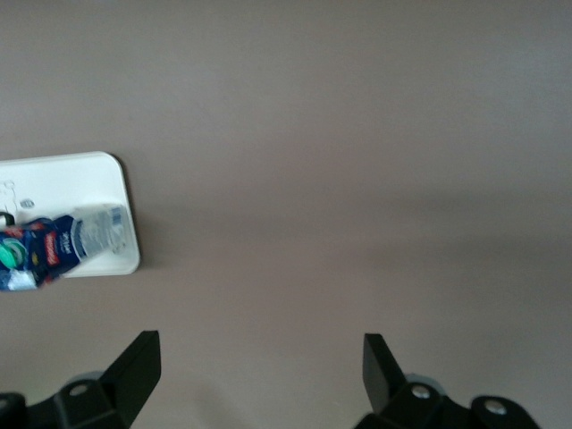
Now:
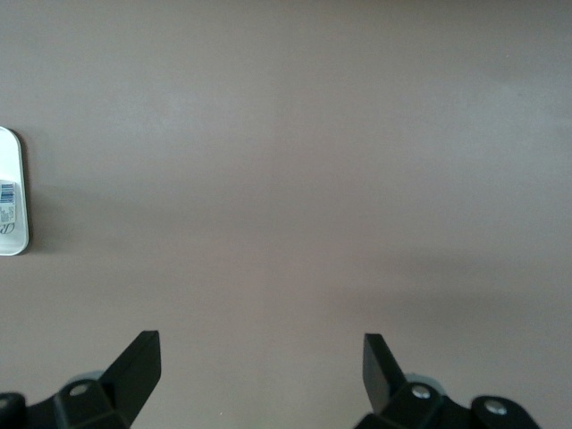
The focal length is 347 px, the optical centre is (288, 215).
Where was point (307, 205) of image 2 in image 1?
[414, 197]
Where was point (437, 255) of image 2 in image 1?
[557, 235]
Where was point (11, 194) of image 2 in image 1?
[119, 216]
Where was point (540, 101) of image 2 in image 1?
out of view
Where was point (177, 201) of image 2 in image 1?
[278, 206]
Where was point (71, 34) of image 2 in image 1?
[157, 51]
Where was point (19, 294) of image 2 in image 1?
[136, 307]
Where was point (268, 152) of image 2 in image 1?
[369, 147]
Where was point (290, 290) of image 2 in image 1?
[399, 283]
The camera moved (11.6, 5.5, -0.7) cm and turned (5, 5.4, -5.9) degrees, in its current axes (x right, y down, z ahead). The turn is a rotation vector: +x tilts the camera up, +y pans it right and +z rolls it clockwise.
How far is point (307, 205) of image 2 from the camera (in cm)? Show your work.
Match in image 1: (414, 197)
Lens distortion: small
Corrected for the turn = (414, 197) rotated by (-5, -5.4, 5.9) degrees = (378, 238)
Parallax in x = 378 - 307 = 71 px
Pixels from centre = 378 - 288 = 90 px
Depth = (focal length · move right - pixels from centre · move ahead) / parallax = (347 · 11.6 - 90 · (-0.7)) / 71 = (4025.2 - (-63)) / 71 = 4088.2 / 71 = 57.6 cm
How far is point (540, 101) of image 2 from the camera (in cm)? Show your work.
Match in image 1: out of view, so can't triangulate
Depth ≈ 54.3 cm
